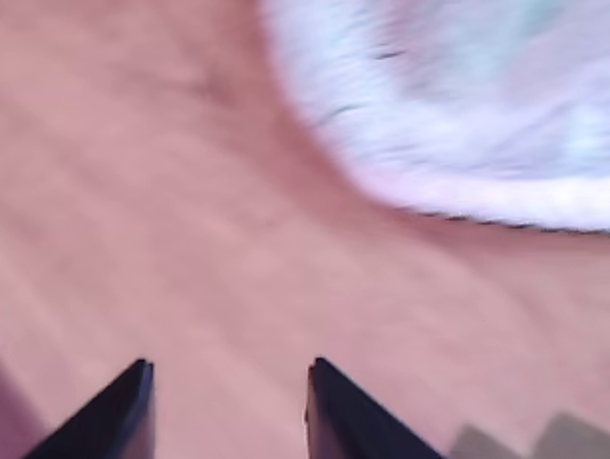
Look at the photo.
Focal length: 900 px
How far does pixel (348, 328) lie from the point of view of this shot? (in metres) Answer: 0.191 m.
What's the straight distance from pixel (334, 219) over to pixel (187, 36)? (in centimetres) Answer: About 7.9 cm.
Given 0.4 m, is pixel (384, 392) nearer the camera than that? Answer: Yes
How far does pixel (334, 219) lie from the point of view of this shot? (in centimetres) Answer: 20.2 cm, roughly.
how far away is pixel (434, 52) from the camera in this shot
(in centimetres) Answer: Depth: 19.9 cm.
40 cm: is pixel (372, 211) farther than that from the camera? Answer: No
